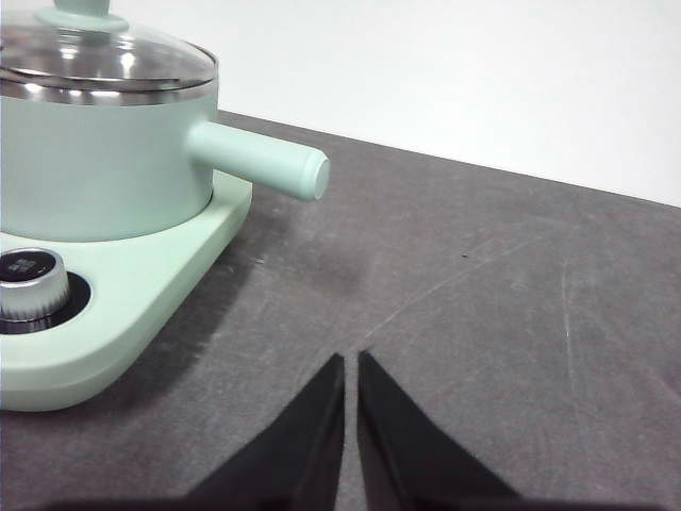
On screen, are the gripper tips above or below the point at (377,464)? above
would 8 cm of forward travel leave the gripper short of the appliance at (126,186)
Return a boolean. true
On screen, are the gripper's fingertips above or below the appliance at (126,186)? below
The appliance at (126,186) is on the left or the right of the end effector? left
